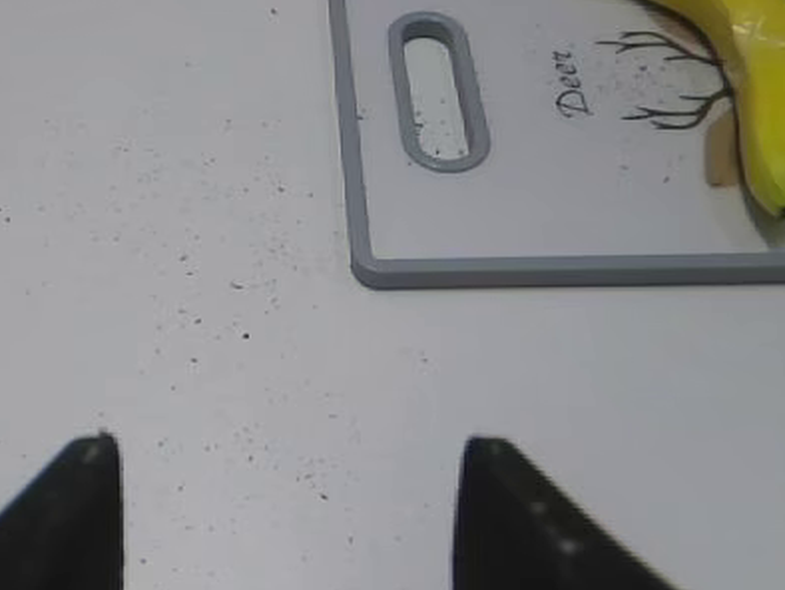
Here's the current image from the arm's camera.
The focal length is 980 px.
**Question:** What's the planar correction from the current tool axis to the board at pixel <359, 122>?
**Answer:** Right 1.5 in, down 1.3 in

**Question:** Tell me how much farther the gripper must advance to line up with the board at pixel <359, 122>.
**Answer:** 13.8 in

